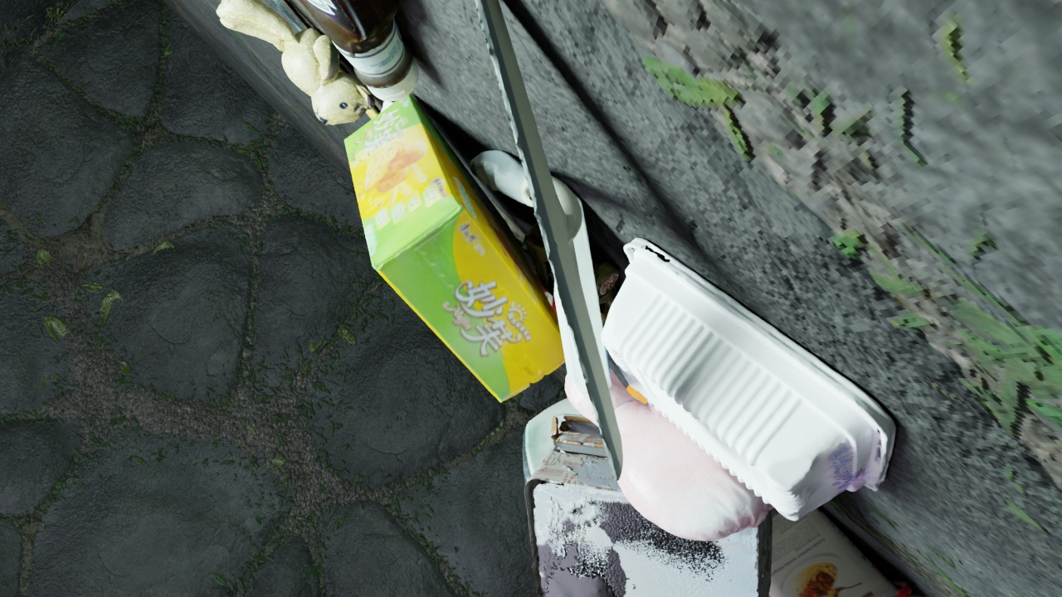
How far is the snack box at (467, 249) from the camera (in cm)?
57.9
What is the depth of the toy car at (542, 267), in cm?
59.2
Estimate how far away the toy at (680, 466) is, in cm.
51.8
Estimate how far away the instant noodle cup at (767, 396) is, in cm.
43.6
